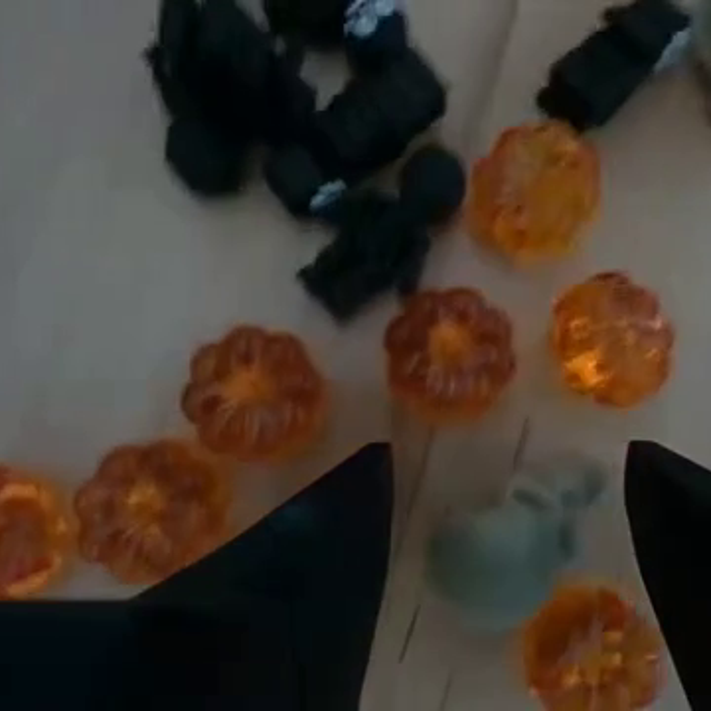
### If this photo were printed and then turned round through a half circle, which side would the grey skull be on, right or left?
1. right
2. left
2

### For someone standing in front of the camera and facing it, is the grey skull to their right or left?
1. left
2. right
1

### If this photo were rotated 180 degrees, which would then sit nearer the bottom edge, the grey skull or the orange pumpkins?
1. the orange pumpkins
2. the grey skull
1

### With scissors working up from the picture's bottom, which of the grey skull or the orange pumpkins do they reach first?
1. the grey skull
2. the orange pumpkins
1

